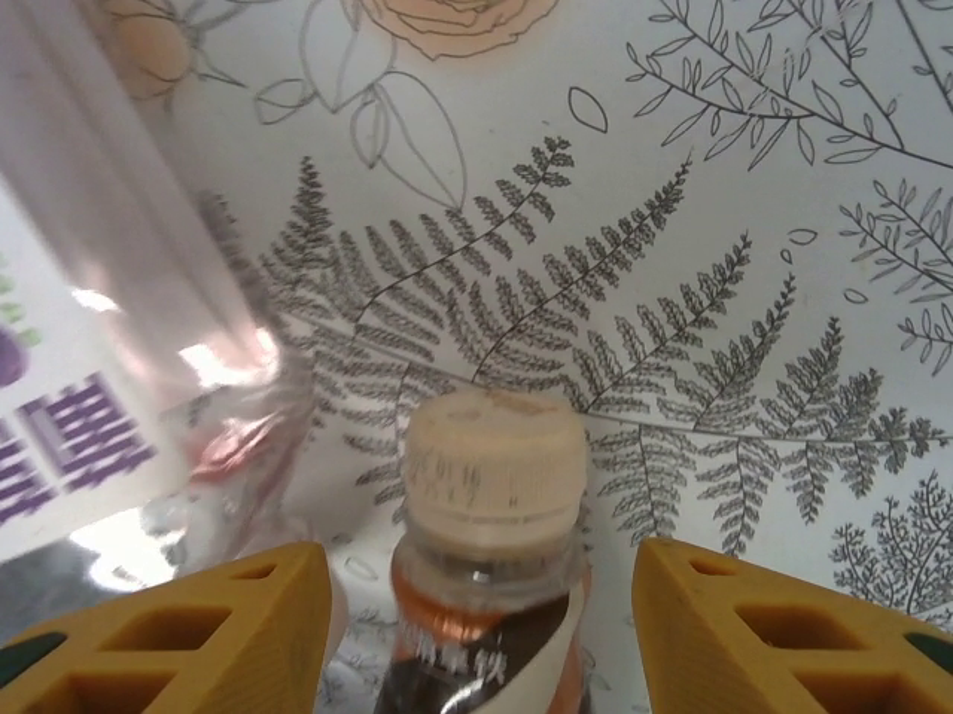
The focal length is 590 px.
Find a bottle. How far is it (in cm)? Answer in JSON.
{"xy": [487, 565], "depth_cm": 9.5}
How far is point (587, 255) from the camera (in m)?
0.110
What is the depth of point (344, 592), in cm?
13.9
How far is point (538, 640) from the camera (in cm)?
9.7
